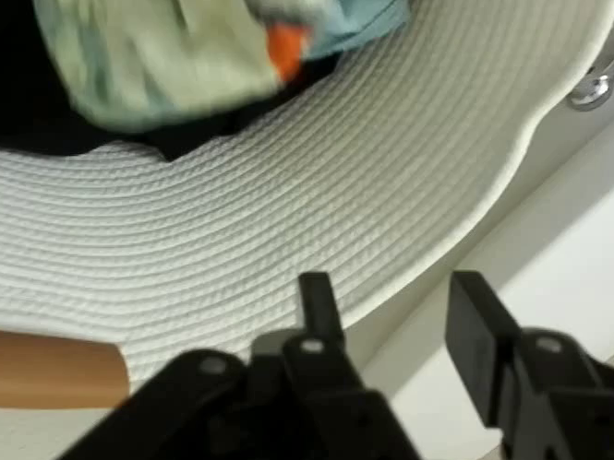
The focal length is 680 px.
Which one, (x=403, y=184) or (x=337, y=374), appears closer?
(x=337, y=374)

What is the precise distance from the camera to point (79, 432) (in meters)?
0.709

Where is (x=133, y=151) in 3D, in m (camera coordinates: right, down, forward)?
(-0.125, -0.056, 0.482)

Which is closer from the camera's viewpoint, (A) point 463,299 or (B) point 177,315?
(A) point 463,299

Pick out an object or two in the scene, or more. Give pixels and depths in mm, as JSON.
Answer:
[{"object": "laundry hamper", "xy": [140, 232], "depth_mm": 440}, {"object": "pale greenish towel", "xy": [140, 29], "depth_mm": 346}]

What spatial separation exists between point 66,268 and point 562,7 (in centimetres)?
30.0

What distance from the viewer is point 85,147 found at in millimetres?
456

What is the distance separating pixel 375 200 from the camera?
16.87 inches

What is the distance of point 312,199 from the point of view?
449 millimetres

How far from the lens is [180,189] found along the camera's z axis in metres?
0.467

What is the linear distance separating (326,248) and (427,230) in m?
0.065

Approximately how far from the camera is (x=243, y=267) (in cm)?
42.8

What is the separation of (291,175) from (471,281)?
0.310 meters

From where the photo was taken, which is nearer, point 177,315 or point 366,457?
point 366,457

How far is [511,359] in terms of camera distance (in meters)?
0.129

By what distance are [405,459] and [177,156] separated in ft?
1.347

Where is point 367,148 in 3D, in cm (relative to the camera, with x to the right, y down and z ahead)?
(3.9, -5.3, 44.7)

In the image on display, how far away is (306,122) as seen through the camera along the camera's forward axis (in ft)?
1.572
